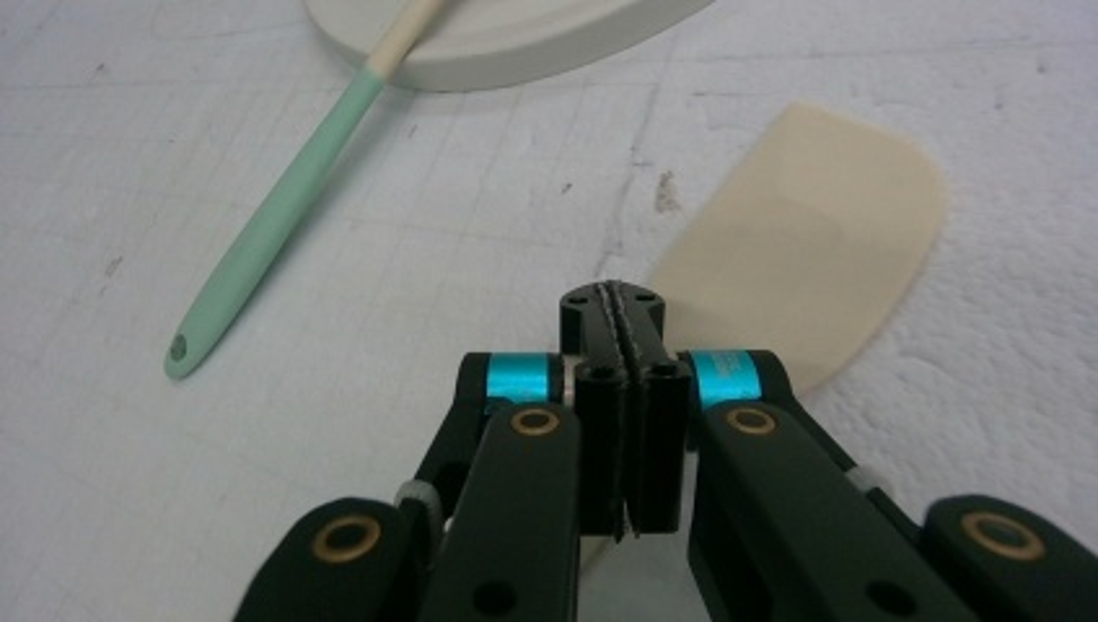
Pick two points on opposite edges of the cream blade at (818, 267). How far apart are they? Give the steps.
True size ≈ 4.2 cm
Edge pixels: (721, 187), (885, 322)
Size in the image = sqrt((885 - 721)^2 + (322 - 187)^2) = 212 px
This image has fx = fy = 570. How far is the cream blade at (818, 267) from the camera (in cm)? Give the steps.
Depth = focal length * true size / size in the image = 570 * 4.2 / 212 = 11.3 cm
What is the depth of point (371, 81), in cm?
15.9
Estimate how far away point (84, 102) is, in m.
0.271
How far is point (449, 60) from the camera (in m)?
0.158
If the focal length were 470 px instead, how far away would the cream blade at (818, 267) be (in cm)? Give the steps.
Depth = focal length * true size / size in the image = 470 * 4.2 / 212 = 9.3 cm
